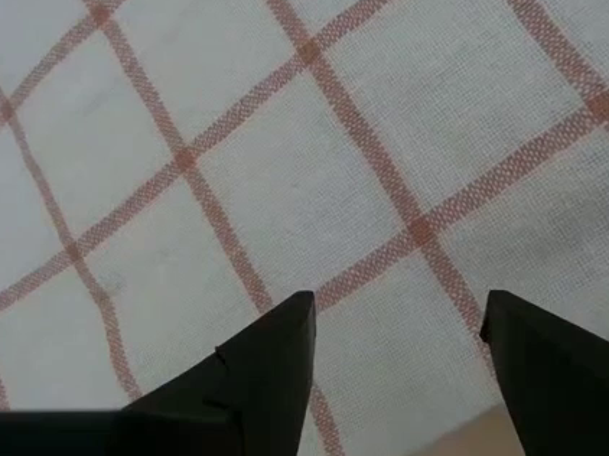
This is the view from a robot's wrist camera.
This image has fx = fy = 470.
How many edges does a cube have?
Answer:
12 edges
Would the gripper still be short of the cloth located at (334, 160) after advancing 0.1 m in the direction it points? (yes/no)
Answer:
no
In which lateral direction, left or right, does the cloth located at (334, 160) sit relative to the gripper?
Answer:
left
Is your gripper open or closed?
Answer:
My gripper is open, with a gap between its two dark fingers.
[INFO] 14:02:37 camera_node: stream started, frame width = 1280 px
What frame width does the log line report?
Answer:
The log line reports a frame width of 1280 px.
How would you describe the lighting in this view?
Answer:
Rather dim and soft
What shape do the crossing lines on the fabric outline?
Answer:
Squares or rectangles
